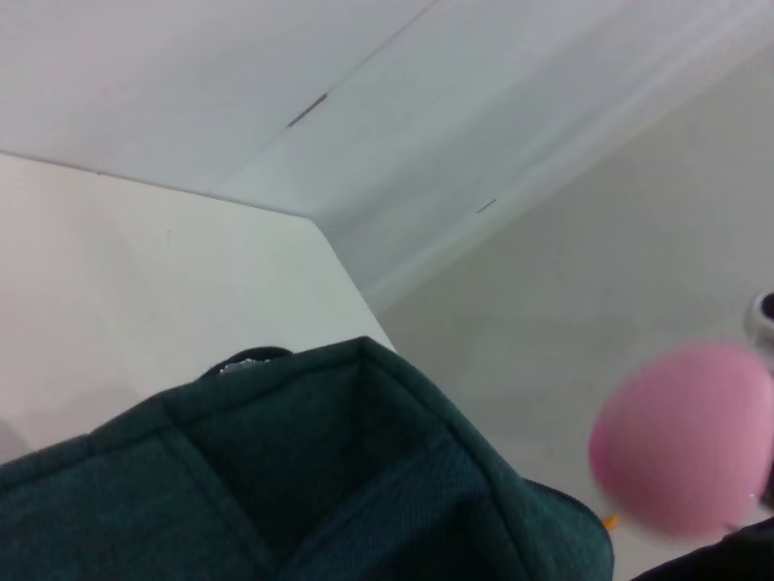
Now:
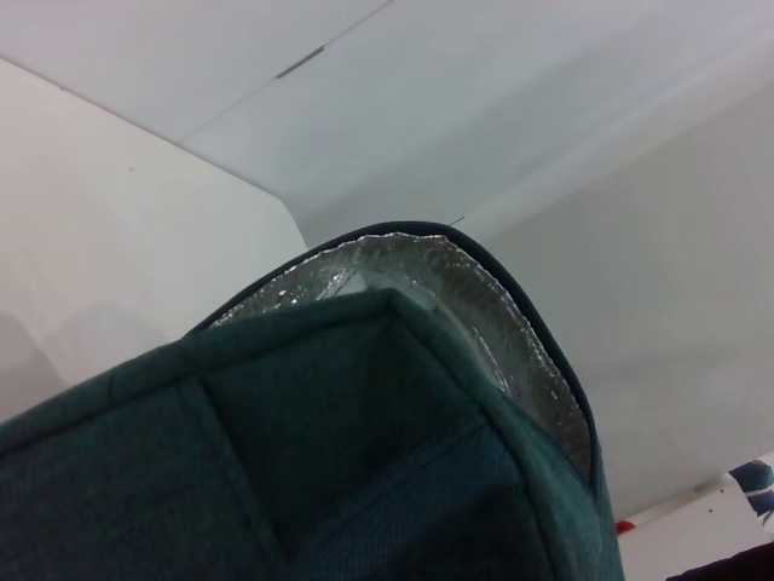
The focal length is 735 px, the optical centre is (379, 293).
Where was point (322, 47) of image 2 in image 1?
[325, 94]
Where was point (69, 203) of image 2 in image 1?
[116, 283]
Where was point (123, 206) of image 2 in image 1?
[164, 271]
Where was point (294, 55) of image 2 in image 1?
[300, 106]
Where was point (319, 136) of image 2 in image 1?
[337, 162]
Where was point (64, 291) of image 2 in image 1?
[119, 365]
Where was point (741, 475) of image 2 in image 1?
out of view
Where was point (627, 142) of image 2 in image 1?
[653, 105]
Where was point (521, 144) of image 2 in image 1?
[541, 130]
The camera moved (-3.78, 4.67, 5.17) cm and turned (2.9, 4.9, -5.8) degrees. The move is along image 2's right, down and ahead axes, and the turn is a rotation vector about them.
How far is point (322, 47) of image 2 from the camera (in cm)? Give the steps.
In image 1: (325, 94)
Lens distortion: small
Corrected for the turn = (325, 94) rotated by (-2.9, -4.9, 5.8) degrees = (281, 124)
Disparity in y = 124 - 47 = 77 px
Pixels from centre = 124 - 293 = -169 px
Depth = (focal length * move down - pixels from centre * move ahead) / disparity = (735 * 4.67 - (-169) * 5.17) / 77 = (3432.45 - (-873.73)) / 77 = 4306.18 / 77 = 55.9 cm
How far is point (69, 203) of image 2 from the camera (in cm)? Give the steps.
In image 1: (116, 283)
Lens distortion: small
Corrected for the turn = (116, 283) rotated by (-2.9, -4.9, 5.8) degrees = (43, 290)
Disparity in y = 290 - 203 = 87 px
Pixels from centre = 290 - 293 = -3 px
Depth = (focal length * move down - pixels from centre * move ahead) / disparity = (735 * 4.67 - (-3) * 5.17) / 87 = (3432.45 - (-15.51)) / 87 = 3447.96 / 87 = 39.6 cm
